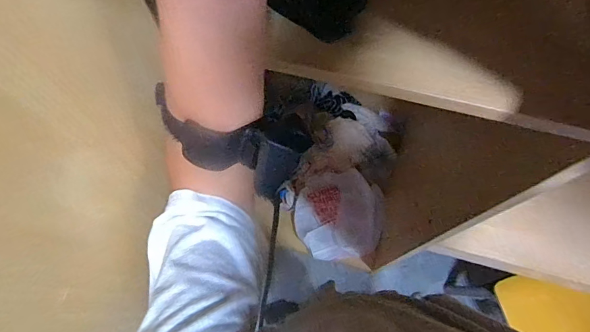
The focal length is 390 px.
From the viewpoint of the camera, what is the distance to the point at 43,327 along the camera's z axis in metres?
0.274

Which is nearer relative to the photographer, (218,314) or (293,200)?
(218,314)

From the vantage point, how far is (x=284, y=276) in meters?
1.386

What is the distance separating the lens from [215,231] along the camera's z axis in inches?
12.04

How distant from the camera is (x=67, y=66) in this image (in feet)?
0.725

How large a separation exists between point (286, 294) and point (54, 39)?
1277mm

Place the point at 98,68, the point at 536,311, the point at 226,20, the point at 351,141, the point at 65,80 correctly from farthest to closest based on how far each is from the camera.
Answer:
the point at 351,141, the point at 536,311, the point at 98,68, the point at 65,80, the point at 226,20

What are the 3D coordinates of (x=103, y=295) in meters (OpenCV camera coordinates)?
(-0.165, 0.112, 0.340)

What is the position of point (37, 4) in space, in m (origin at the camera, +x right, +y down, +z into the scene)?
(-0.124, -0.077, 0.189)

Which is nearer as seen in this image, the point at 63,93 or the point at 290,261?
the point at 63,93

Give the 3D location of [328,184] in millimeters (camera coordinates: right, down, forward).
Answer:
(117, 65, 1357)

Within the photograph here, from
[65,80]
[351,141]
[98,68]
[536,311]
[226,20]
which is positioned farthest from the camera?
[351,141]

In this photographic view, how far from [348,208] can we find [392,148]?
0.255 m

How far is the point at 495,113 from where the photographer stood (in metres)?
0.320

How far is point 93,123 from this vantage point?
25.7cm

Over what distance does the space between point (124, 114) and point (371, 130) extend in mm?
1122

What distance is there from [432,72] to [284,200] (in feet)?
3.600

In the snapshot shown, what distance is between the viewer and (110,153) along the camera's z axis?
28.4 centimetres

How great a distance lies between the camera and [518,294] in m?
1.005

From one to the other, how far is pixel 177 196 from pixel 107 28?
0.133 metres

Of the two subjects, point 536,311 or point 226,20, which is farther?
point 536,311

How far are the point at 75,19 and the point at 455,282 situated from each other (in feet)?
4.657

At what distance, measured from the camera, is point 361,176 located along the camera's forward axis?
1.350 meters
